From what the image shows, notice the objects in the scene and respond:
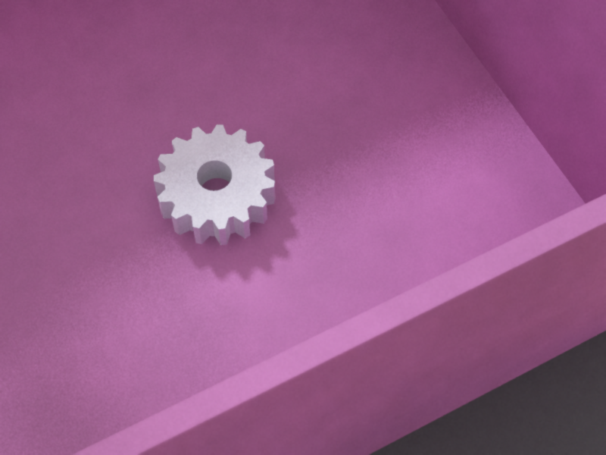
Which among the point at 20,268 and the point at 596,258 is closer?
the point at 596,258

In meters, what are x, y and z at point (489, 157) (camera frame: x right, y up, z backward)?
(0.076, 0.028, -0.423)

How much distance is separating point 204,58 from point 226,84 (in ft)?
0.056

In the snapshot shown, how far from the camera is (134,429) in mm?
249

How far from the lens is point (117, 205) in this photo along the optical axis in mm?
411

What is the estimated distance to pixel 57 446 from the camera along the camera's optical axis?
0.366 m

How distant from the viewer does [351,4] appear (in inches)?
18.07

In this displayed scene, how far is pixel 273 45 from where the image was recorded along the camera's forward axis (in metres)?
0.448

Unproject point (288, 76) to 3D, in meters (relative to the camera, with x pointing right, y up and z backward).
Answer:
(-0.006, 0.064, -0.441)

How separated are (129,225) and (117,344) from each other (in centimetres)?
5.0

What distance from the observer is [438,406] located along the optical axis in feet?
1.179

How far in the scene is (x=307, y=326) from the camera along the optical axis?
0.388 meters

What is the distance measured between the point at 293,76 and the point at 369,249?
0.087 meters

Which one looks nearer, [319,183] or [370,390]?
[370,390]

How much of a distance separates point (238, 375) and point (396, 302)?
4.4 centimetres

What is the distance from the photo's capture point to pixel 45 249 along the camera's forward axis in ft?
1.318
